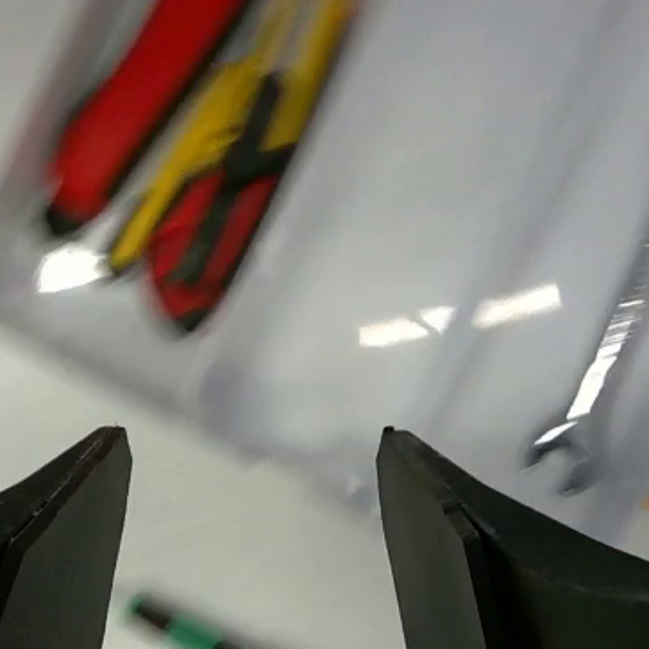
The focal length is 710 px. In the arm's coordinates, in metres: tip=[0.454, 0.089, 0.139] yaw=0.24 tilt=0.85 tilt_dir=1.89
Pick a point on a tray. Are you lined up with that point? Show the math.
Tray: at (469, 188)
Where the gripper would land if it went straight down: (286, 394)
Error right in the image ~ 0.072 m
Error up in the image ~ 0.081 m
Image right, in the arm's axes = (cos(yaw), sin(yaw)) = (cos(0.24), sin(0.24)) = (0.971, 0.238)
Image up, in the arm's axes = (-sin(yaw), cos(yaw)) = (-0.238, 0.971)
Move = error right * image right + error up * image up = 0.072 * (0.971, 0.238) + 0.081 * (-0.238, 0.971) = (0.051, 0.096) m
Target = tip + move = (0.454, 0.089) + (0.051, 0.096) = (0.505, 0.185) m
Distance to move = sqrt(0.051**2 + 0.096**2) = 0.109 m
Lined up (within 0.02 m)? 0.109 >= 0.02, so no
